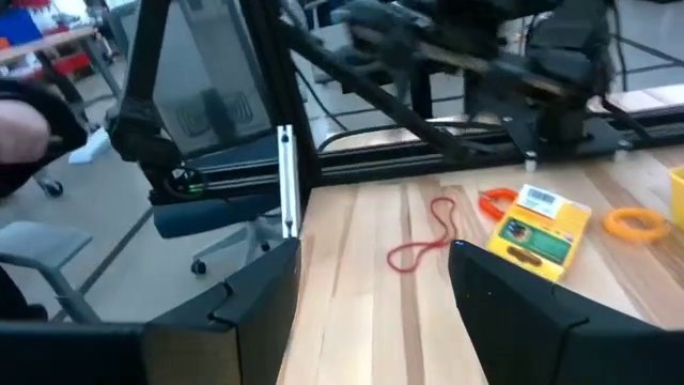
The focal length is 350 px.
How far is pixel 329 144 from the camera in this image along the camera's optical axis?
616 millimetres

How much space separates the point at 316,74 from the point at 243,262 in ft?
3.952

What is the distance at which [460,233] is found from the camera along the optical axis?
1.298 feet

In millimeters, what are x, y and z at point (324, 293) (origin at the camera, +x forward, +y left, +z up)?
(367, 19, -105)

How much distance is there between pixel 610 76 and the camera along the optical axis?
1.351 ft

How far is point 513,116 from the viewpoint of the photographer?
21.11 inches

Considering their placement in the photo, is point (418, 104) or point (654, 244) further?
point (418, 104)

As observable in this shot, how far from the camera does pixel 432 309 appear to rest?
0.326 metres

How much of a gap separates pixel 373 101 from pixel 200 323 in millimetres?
419

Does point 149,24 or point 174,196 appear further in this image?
point 174,196

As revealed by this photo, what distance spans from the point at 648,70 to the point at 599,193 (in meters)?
3.054

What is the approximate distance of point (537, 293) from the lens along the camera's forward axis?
0.226ft

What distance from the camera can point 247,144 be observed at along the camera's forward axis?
155.9 centimetres

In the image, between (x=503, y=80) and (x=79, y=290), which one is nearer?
(x=503, y=80)

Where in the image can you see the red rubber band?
(424, 241)

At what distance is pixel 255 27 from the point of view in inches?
15.80

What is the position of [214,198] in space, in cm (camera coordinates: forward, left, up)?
(56.7, 20.9, -0.8)

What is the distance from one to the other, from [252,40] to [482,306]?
41.4cm
